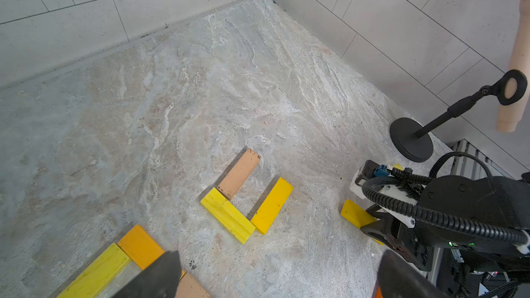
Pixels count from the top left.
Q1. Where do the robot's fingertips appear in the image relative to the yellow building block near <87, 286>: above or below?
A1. above

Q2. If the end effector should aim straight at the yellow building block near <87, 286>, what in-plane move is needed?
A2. left 0.221 m, down 0.162 m

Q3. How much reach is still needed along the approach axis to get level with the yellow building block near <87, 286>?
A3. 0.080 m

